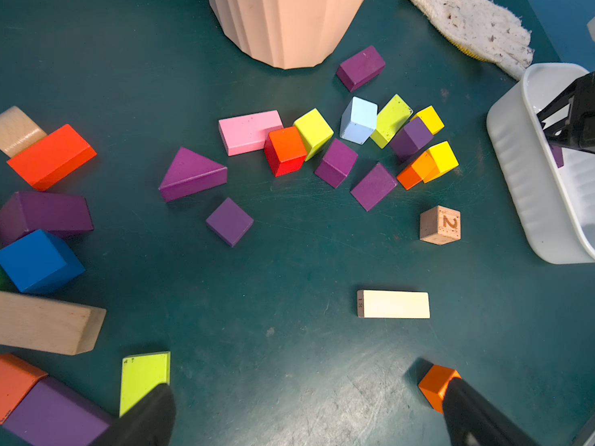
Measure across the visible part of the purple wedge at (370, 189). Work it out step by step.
Real span ≈ 4.2 cm
Edge pixels: (358, 201), (389, 172)
Span in pixels = √((389 - 358)² + (201 - 172)²) = 42 px
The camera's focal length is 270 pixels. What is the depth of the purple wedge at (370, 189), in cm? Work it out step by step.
Depth = focal length · real span / span in pixels = 270 · 4.2 / 42 = 27.0 cm
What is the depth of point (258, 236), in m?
0.26
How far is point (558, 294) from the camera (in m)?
0.35
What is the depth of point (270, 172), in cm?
27.3
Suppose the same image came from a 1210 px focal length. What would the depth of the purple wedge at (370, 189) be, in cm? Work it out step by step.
Depth = focal length · real span / span in pixels = 1210 · 4.2 / 42 = 121.0 cm
